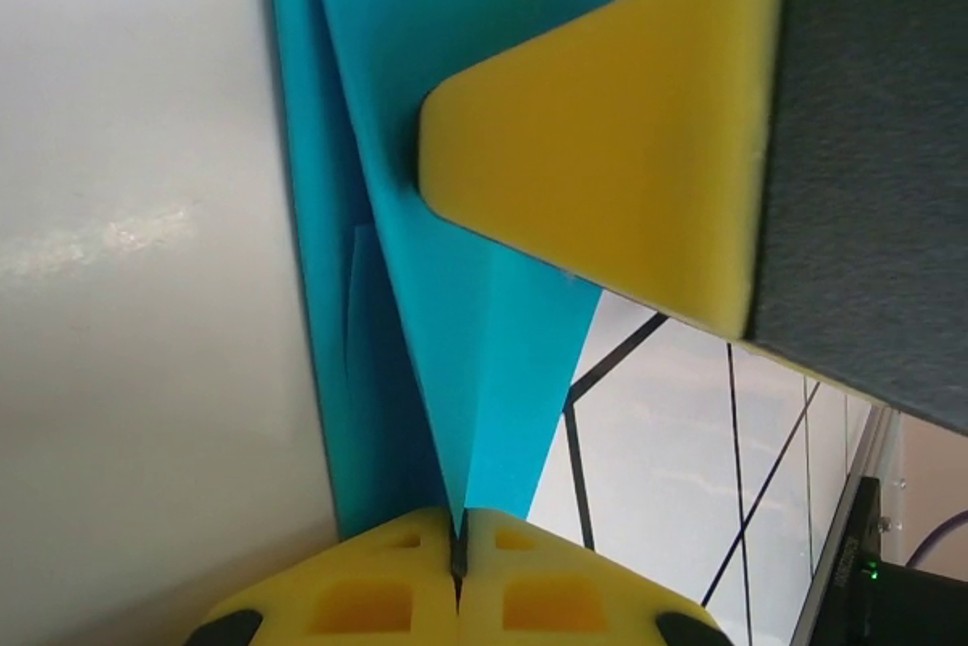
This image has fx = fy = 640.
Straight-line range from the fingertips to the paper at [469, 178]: 5.4 cm.
